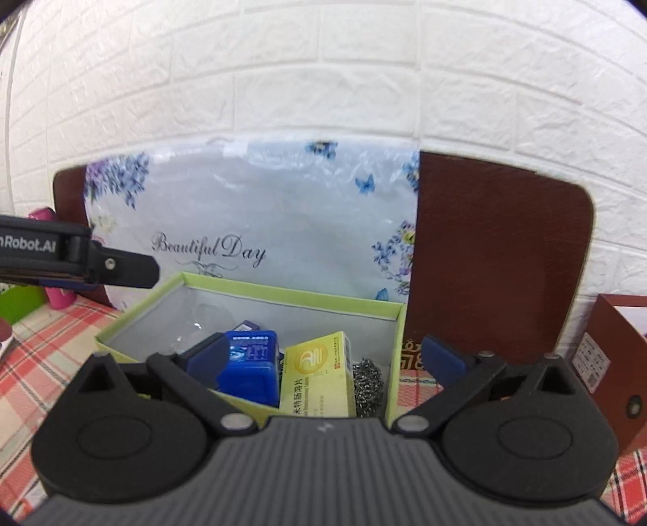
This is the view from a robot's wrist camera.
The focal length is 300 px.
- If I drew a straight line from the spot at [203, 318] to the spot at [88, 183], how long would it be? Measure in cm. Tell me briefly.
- Close to 29.4 cm.
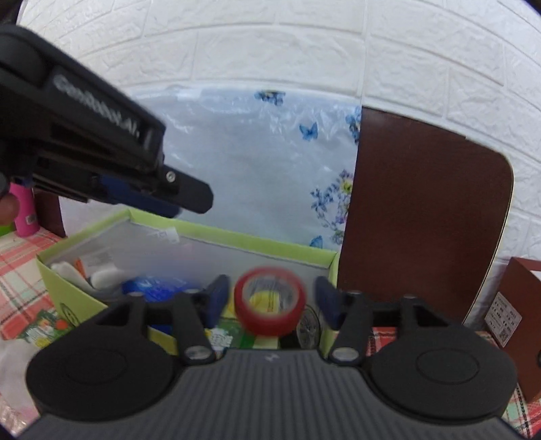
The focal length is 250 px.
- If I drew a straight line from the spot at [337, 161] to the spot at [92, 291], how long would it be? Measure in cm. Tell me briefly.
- Close to 25.5 cm.
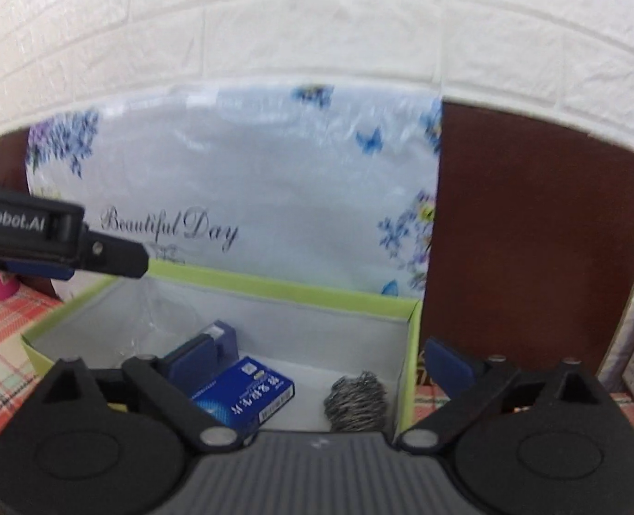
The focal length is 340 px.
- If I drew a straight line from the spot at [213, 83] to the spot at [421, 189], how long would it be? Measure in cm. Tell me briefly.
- Close to 19.5 cm.
